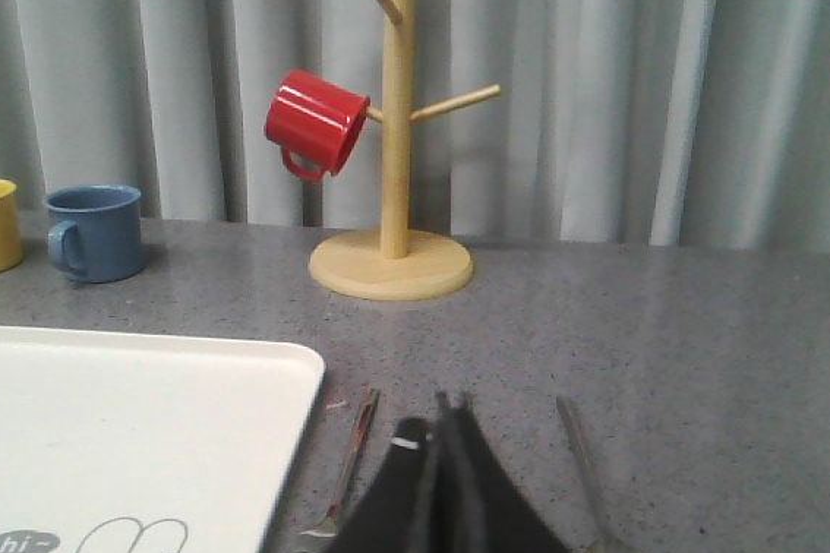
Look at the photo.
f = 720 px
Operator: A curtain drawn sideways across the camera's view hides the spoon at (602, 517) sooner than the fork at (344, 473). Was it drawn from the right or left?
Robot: Right.
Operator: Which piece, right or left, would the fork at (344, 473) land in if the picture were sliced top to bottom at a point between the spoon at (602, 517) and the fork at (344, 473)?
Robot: Left.
